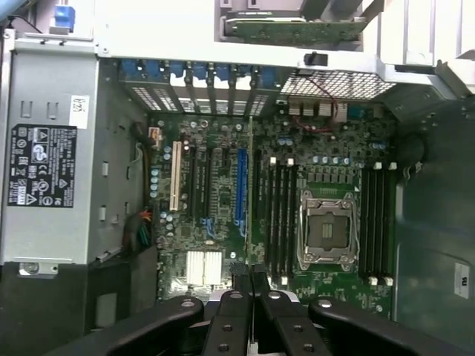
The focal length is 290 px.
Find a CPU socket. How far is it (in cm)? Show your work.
Pixel: (327, 239)
Endpoints: (328, 263), (329, 198)
Apparent size = sqrt((329 - 328)**2 + (263 - 198)**2) = 65 px
True size ~ 8.3 cm
Distance from the camera = focal length * true size / apparent size = 290 * 8.3 / 65 = 37.0 cm
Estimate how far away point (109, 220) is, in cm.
26.9
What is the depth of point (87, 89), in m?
0.23
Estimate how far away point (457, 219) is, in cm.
28.1
